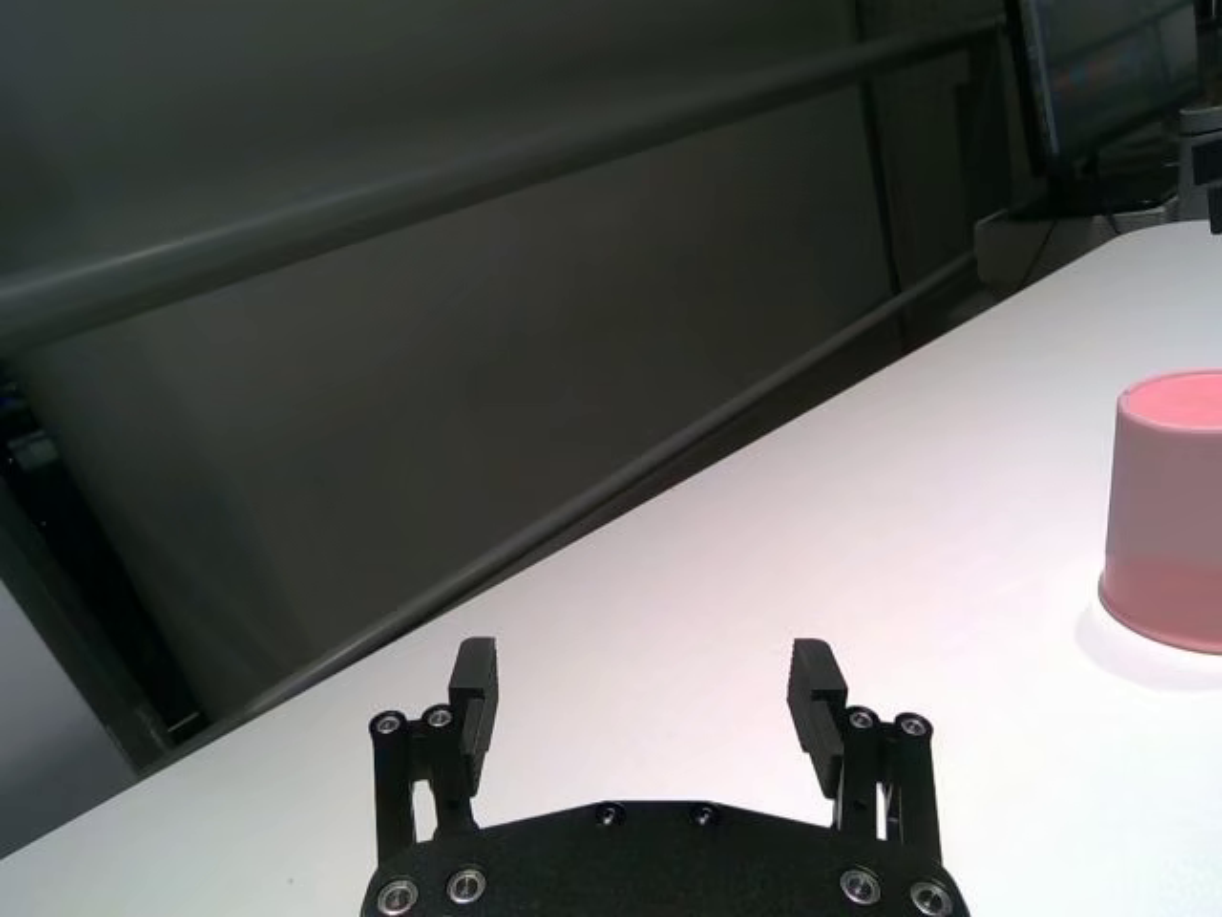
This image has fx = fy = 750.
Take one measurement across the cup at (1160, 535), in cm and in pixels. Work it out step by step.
Physical span ≈ 9.6 cm
Opposite edges: (1160, 375), (1160, 642)
Span in pixels = 642 − 375 = 267 px
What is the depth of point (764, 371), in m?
1.253
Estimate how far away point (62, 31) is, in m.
0.633
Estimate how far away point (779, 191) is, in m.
1.223
